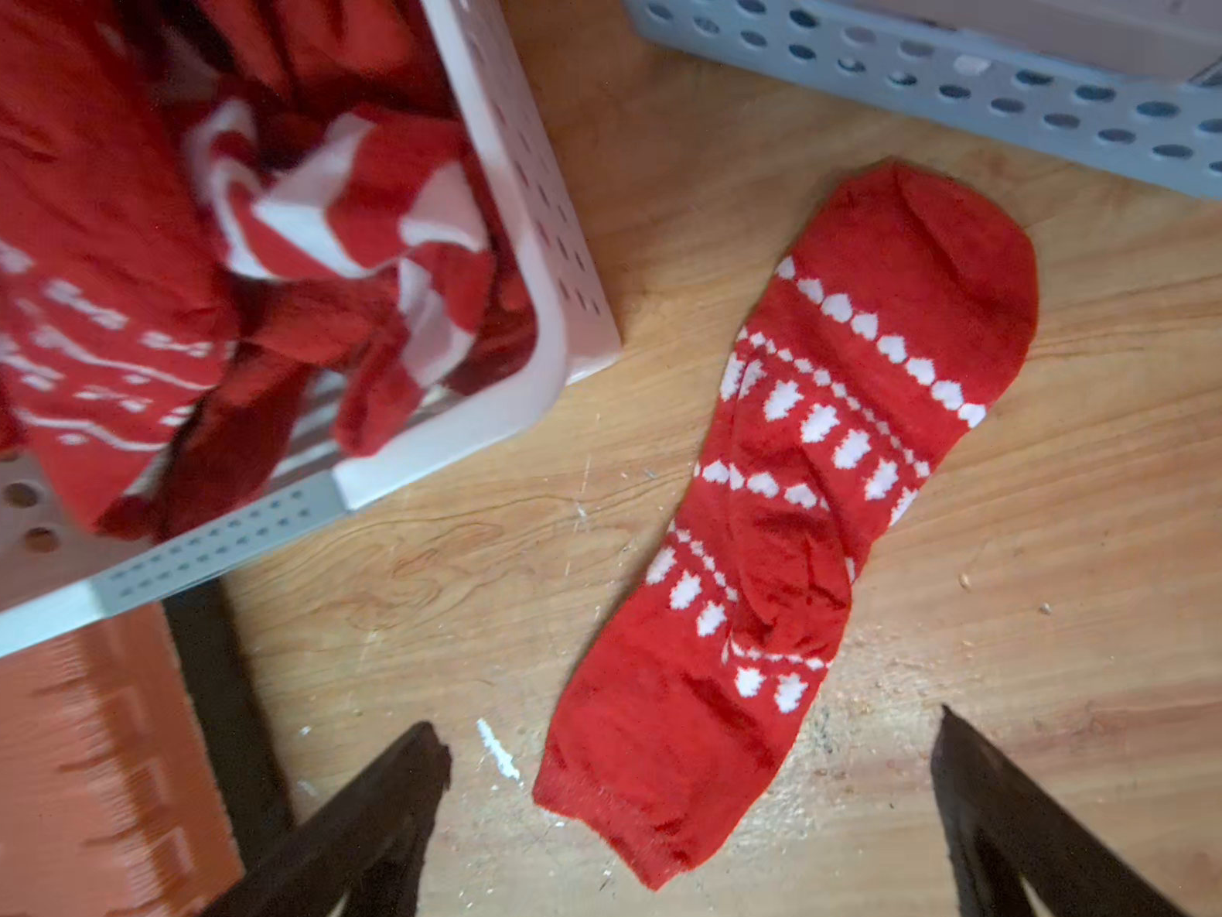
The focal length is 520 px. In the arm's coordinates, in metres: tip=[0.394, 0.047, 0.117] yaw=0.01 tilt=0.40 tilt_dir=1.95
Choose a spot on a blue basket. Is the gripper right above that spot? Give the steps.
Blue basket: at (1090, 121)
Going straight down, the gripper lands at: (731, 578)
Error right in the picture ≈ 0.095 m
Error up in the picture ≈ 0.129 m
Picture right, in the arm's axes = (cos(yaw), sin(yaw)) = (cos(0.01), sin(0.01)) = (1.000, 0.010)
Picture up, in the arm's axes = (-sin(yaw), cos(yaw)) = (-0.010, 1.000)
Move = error right × picture right + error up × picture up = 0.095 × (1.000, 0.010) + 0.129 × (-0.010, 1.000) = (0.094, 0.130) m
New position = tip + move = (0.394, 0.047) + (0.094, 0.130) = (0.488, 0.177) m
Distance to move = √(0.094² + 0.130²) = 0.160 m
Lined up (within 0.02 m)? 0.160 ≥ 0.02, so no
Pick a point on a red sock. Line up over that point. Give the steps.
Red sock: at (800, 516)
Going straight down, the gripper lands at: (731, 578)
Error right in the picture ≈ 0.023 m
Error up in the picture ≈ 0.024 m
Picture right, in the arm's axes = (cos(yaw), sin(yaw)) = (cos(0.01), sin(0.01)) = (1.000, 0.010)
Picture up, in the arm's axes = (-sin(yaw), cos(yaw)) = (-0.010, 1.000)
Move = error right × picture right + error up × picture up = 0.023 × (1.000, 0.010) + 0.024 × (-0.010, 1.000) = (0.023, 0.024) m
New position = tip + move = (0.394, 0.047) + (0.023, 0.024) = (0.417, 0.071) m
Distance to move = √(0.023² + 0.024²) = 0.033 m
Lined up before the move (within 0.02 m)? 0.033 ≥ 0.02, so no
